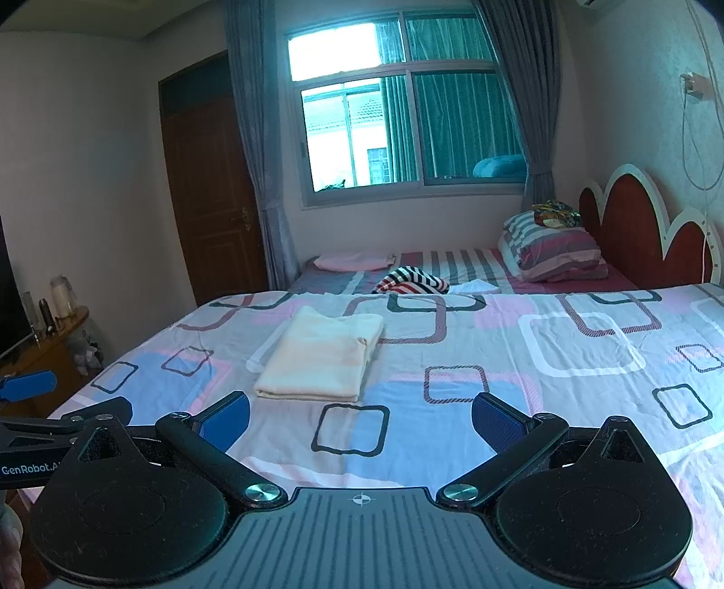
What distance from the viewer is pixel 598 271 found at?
1.405 meters

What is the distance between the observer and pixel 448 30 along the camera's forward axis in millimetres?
1701

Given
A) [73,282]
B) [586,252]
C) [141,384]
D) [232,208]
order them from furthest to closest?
1. [232,208]
2. [73,282]
3. [586,252]
4. [141,384]

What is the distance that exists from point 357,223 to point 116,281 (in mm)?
1871

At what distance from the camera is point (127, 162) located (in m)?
2.021

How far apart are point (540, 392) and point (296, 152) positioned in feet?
7.589

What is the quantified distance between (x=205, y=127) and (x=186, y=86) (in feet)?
1.580

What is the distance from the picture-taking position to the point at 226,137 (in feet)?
7.187

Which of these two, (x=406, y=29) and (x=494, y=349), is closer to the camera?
(x=494, y=349)

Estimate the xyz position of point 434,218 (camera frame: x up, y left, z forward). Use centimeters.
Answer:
(64.6, -51.1, 221.1)

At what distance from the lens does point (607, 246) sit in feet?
5.093

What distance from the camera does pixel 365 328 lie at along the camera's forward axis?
0.691 metres

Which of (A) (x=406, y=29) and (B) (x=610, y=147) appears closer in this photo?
(B) (x=610, y=147)

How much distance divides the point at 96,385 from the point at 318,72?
2.424m

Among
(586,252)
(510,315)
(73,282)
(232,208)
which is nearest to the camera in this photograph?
(510,315)

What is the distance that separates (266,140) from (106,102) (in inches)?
57.25

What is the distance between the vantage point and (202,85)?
203.7cm

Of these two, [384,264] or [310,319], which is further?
[384,264]

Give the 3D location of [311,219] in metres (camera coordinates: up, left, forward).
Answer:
(0.675, 0.352, 2.373)

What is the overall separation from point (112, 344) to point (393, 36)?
9.954 ft

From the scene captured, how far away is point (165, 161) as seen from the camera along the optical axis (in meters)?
2.352

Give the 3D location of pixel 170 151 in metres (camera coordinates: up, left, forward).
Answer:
(1.377, 1.615, 2.307)

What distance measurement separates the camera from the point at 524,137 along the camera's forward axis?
180.1 cm
